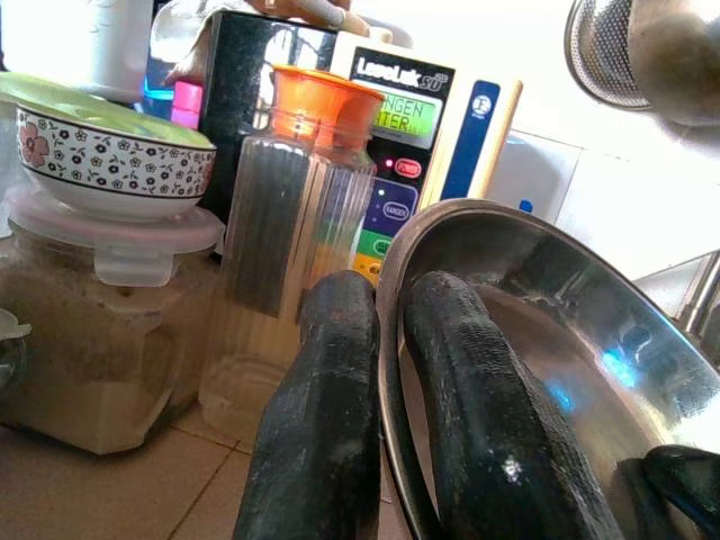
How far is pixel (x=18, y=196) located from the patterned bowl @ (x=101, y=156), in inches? around 2.2 in
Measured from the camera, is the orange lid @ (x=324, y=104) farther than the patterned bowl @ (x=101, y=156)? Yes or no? yes
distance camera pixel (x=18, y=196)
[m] around 0.235 m
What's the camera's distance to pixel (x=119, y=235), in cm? around 23.3 cm
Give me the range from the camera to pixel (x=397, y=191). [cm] around 33.4 cm
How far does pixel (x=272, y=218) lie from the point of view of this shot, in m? around 0.279 m
